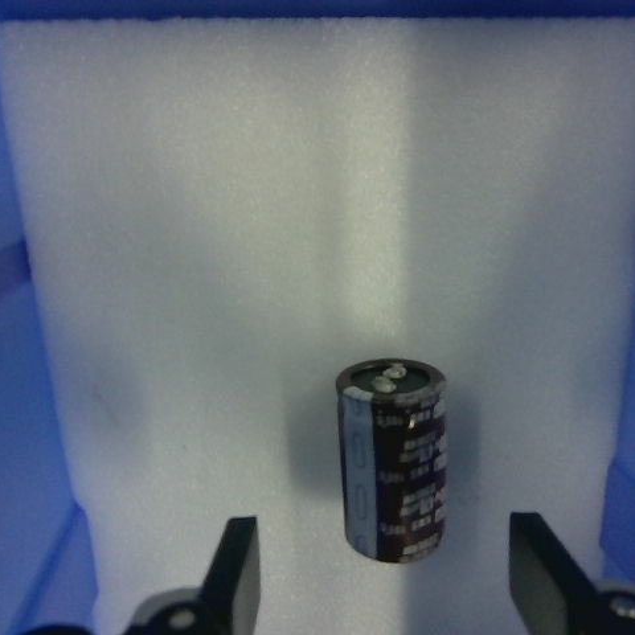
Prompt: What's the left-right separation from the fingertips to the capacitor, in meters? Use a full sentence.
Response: The lateral move that lines the hand up with the capacitor is 0.004 metres right.

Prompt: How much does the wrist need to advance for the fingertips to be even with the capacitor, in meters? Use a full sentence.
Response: In the pointing direction, the distance still to close between the jaws and the capacitor is 0.015 metres.

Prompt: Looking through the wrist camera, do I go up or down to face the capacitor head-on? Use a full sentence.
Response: Seen from the hand camera, aiming at the capacitor calls for a shift up.

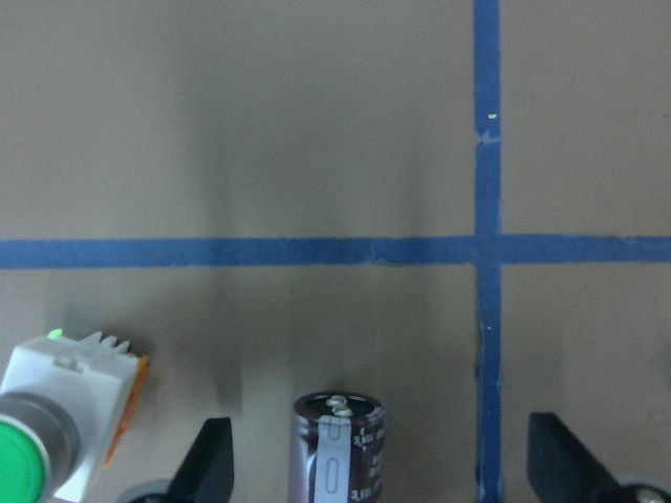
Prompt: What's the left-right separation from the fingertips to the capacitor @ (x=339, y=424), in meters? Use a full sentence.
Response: The lateral move that lines the hand up with the capacitor @ (x=339, y=424) is 0.012 metres left.

